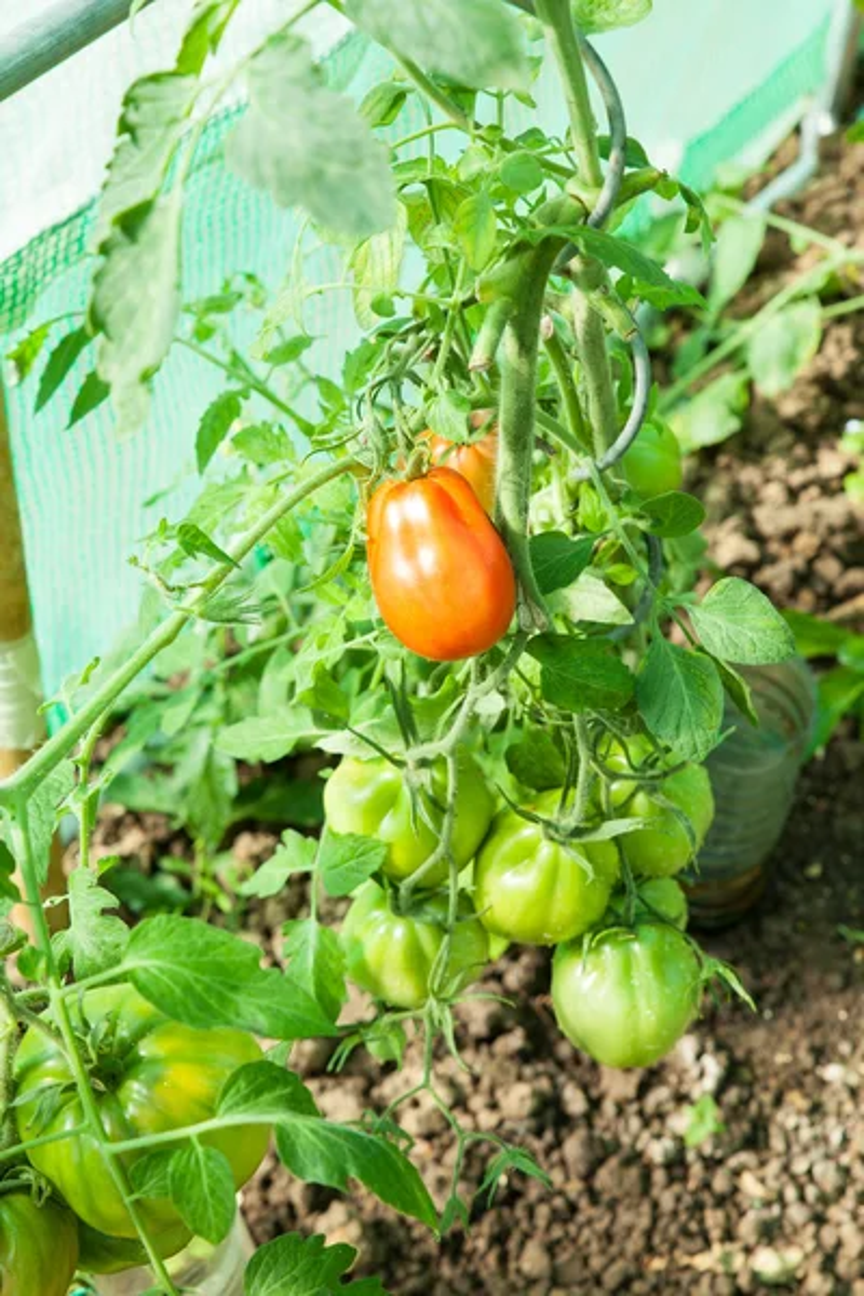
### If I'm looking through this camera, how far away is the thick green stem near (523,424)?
31.7 inches

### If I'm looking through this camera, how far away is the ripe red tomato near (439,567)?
30.3 inches

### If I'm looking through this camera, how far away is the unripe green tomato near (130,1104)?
32.8 inches

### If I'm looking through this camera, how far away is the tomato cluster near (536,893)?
38.2 inches

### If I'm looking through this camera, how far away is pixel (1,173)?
40.6 inches

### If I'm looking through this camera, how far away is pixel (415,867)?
39.3 inches

